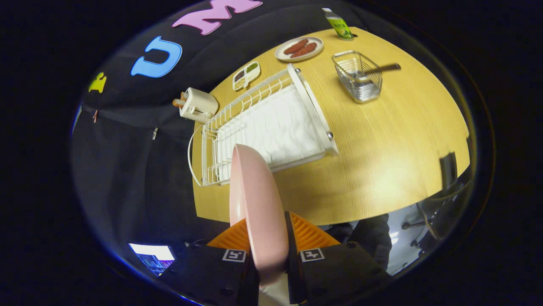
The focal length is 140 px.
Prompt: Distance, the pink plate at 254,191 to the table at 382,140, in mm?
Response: 267mm

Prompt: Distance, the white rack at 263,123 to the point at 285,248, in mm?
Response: 378mm

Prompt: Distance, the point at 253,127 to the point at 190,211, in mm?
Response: 908mm

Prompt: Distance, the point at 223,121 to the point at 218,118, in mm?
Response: 35mm

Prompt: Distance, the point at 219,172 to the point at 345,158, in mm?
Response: 429mm

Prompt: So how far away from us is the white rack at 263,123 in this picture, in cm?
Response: 39.9cm

